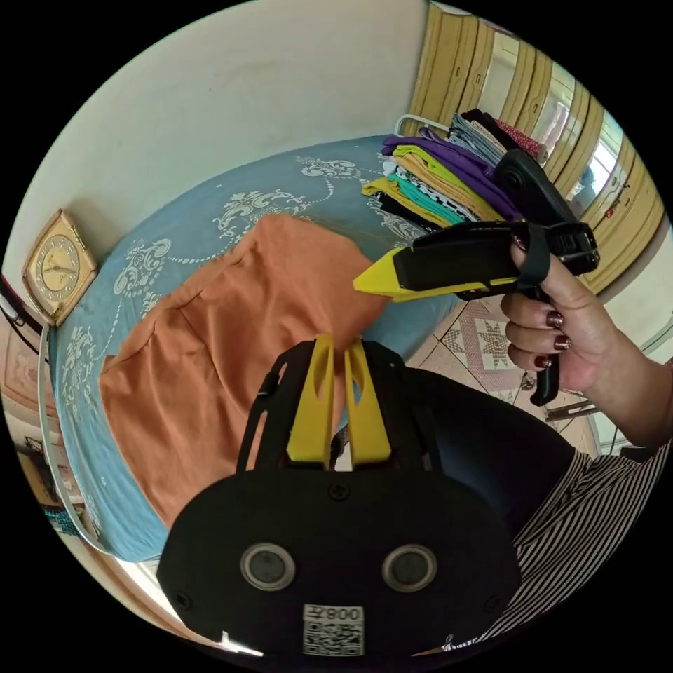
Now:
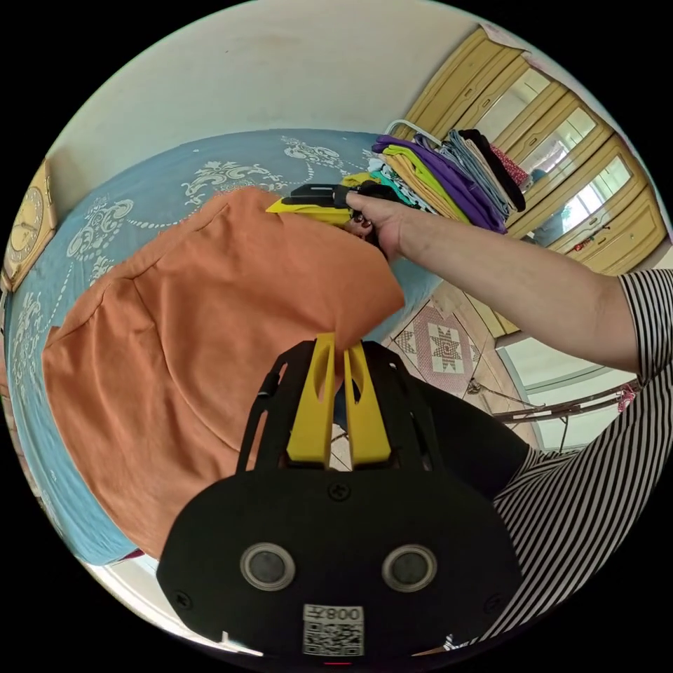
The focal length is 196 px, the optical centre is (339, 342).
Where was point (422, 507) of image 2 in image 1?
on the gripper
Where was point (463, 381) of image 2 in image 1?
[516, 377]
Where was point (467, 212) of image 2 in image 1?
[487, 198]
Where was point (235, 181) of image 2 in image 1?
[261, 209]
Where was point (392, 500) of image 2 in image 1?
on the gripper
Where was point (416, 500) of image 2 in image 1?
on the gripper
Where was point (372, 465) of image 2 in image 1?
on the gripper
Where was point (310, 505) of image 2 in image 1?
on the gripper
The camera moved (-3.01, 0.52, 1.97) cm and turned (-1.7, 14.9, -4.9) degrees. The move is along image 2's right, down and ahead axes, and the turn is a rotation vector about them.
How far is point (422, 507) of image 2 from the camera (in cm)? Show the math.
In image 1: it moves with the camera, so can't triangulate
Estimated depth: about 4.1 cm
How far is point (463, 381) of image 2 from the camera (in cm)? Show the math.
In image 1: (516, 377)
Lens distortion: too large to triangulate
Estimated depth: about 133.4 cm
